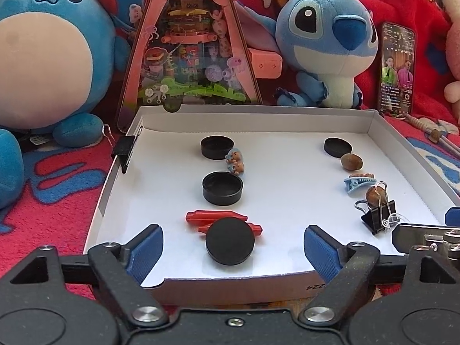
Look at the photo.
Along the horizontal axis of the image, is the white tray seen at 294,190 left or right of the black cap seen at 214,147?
right
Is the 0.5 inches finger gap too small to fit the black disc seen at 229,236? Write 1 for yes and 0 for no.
1
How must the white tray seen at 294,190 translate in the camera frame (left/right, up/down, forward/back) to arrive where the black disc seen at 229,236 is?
left by 2.3 inches, then down by 0.9 inches, then back by 2.8 inches
